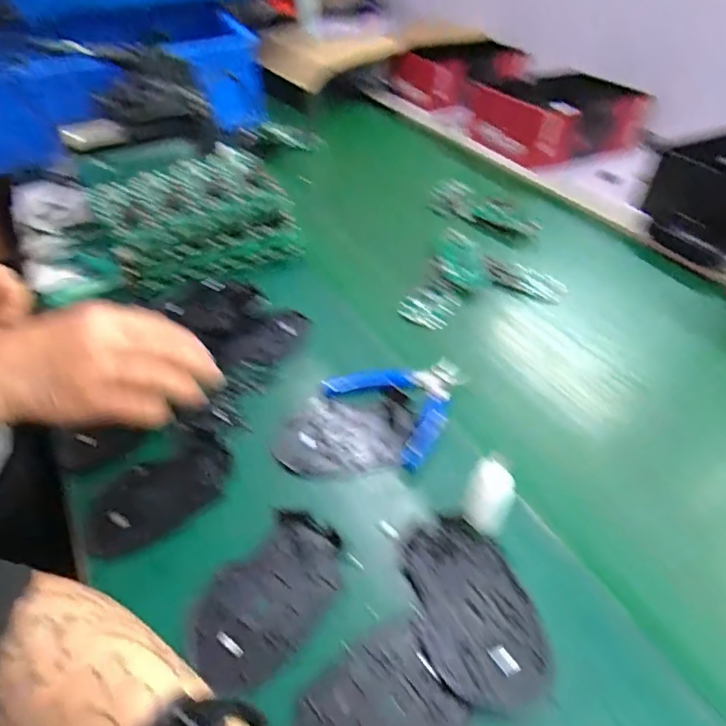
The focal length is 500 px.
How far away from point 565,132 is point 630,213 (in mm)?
195

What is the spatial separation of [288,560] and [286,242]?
1.260 ft

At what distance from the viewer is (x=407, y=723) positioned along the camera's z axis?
0.904 ft

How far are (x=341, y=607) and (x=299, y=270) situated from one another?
1.377ft

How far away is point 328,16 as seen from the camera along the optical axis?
4.360 feet

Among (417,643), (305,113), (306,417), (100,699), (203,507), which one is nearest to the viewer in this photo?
(100,699)

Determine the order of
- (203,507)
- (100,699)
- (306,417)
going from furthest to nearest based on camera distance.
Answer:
(306,417)
(203,507)
(100,699)

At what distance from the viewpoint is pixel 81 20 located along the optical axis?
1.074m

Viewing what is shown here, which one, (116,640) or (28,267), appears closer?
(116,640)

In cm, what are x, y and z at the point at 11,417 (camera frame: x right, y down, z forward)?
(-22.9, 3.5, 32.3)

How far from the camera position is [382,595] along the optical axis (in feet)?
1.064

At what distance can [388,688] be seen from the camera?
0.943ft

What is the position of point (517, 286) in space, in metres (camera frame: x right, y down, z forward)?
(0.180, -0.090, 0.578)

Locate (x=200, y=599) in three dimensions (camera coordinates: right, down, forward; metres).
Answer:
(-0.108, 0.157, 0.329)

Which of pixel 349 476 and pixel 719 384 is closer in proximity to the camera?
pixel 349 476

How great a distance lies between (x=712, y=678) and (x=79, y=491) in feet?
1.467

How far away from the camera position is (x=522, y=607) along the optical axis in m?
0.316

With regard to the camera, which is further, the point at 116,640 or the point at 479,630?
the point at 479,630

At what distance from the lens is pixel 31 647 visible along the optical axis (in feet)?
0.808

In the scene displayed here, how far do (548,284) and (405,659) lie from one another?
435mm

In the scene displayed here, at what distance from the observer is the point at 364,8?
1.348 meters

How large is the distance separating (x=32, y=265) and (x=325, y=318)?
1.209 feet

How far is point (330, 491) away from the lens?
380mm
